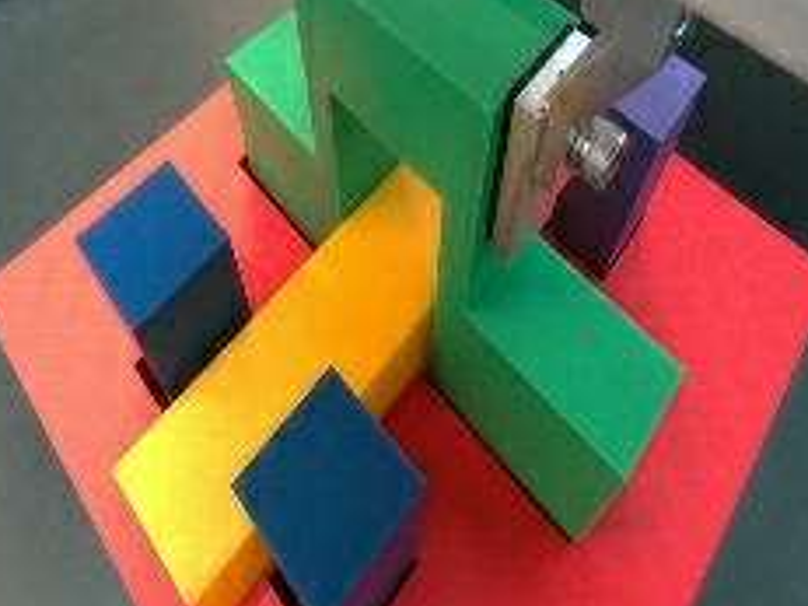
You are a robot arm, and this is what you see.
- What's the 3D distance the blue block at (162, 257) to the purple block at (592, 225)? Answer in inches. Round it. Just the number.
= 6
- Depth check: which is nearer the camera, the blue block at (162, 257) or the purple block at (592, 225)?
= blue block
